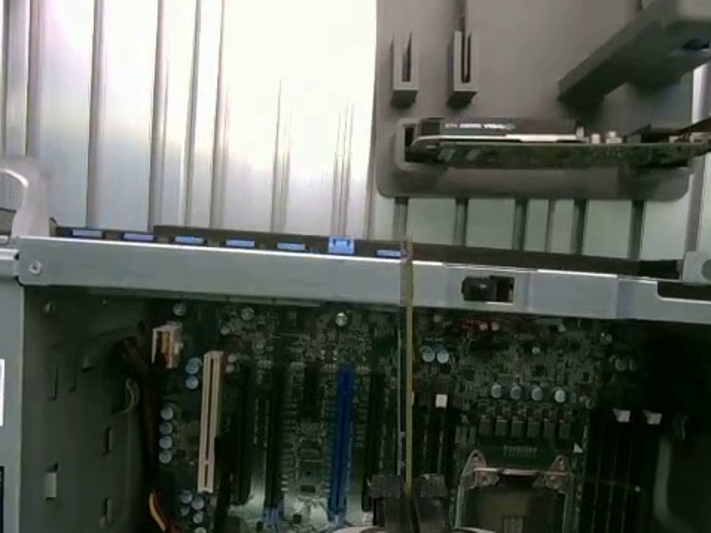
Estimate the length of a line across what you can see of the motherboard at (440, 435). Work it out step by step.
Actual span ≈ 28.3 cm
Edges: (156, 435), (601, 435)
Span in the image = 601 − 156 = 445 px
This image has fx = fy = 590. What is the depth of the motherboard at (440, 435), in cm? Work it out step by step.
Depth = focal length × actual span ÷ span in the image = 590 × 28.3 ÷ 445 = 37.5 cm
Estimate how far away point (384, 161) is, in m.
0.375
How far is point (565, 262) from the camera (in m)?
0.370
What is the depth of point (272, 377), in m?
0.366
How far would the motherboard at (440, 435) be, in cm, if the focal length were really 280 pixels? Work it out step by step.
Depth = focal length × actual span ÷ span in the image = 280 × 28.3 ÷ 445 = 17.8 cm
